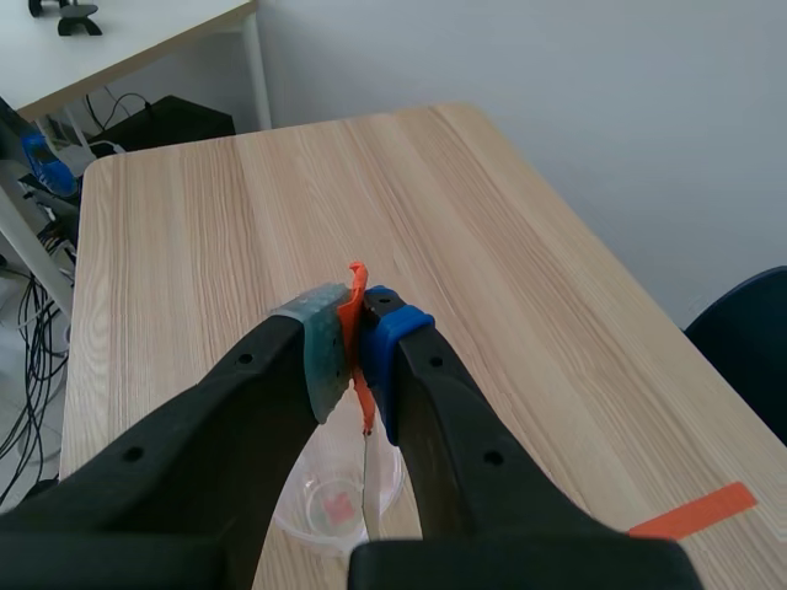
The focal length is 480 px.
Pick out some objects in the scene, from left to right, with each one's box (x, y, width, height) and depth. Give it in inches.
1. white desk: [0, 0, 271, 317], 34.2 in
2. black box: [90, 96, 145, 61], 50.7 in
3. clear plastic cup: [274, 391, 129, 165], 14.8 in
4. dark blue chair: [685, 267, 102, 177], 20.5 in

